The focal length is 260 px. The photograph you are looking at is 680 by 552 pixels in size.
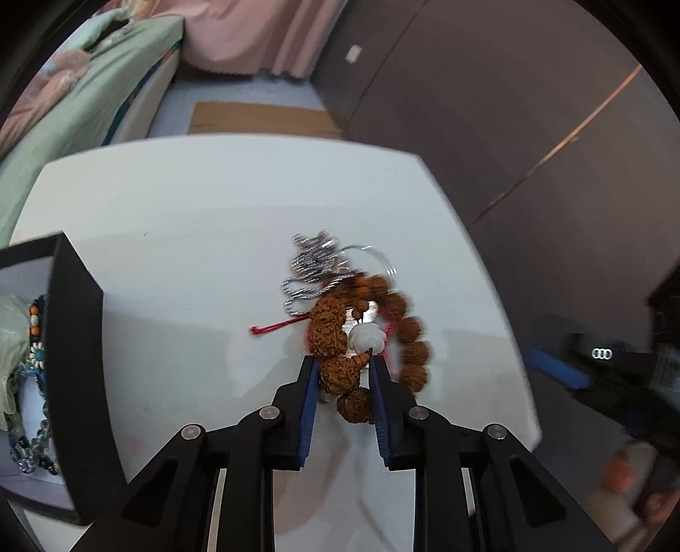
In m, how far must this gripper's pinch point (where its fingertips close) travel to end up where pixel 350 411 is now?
0.026

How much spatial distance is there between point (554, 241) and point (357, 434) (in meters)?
0.555

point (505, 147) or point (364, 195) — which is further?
point (505, 147)

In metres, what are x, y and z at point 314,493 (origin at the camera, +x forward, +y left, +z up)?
(0.110, 0.015, -0.106)

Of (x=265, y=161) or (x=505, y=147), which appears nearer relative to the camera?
(x=265, y=161)

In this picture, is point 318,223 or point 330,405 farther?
point 318,223

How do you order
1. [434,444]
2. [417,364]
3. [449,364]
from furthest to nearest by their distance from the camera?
1. [449,364]
2. [417,364]
3. [434,444]

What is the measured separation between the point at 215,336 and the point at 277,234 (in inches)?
3.15

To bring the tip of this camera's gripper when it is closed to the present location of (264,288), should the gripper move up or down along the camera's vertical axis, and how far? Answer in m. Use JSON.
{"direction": "up", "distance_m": 0.038}

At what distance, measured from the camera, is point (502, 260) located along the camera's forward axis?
1.764 ft

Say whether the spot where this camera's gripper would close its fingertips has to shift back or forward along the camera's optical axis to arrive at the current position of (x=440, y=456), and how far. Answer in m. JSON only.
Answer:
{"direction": "back", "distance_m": 0.075}

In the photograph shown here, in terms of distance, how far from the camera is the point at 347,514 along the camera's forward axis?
0.357ft

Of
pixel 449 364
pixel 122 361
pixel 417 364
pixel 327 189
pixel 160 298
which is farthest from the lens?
pixel 327 189

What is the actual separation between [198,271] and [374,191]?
169mm

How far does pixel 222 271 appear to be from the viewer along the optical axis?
0.145m

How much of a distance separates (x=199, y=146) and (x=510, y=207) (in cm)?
60.9

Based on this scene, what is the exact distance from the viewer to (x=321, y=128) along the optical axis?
3.402 feet

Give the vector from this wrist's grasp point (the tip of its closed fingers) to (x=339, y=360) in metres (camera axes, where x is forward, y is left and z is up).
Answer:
(-0.011, 0.001, 0.004)

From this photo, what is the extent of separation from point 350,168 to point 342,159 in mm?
15

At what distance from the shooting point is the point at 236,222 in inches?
6.39

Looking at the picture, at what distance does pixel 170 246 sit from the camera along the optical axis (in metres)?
0.136

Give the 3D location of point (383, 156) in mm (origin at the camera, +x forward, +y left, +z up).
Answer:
(266, -47, 157)

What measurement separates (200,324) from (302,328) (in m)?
0.059

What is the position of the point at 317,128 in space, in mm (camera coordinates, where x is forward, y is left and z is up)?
(1025, 111, 765)

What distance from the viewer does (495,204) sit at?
528 mm

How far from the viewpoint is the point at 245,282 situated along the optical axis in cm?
14.9

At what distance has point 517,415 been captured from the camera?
18.4 centimetres
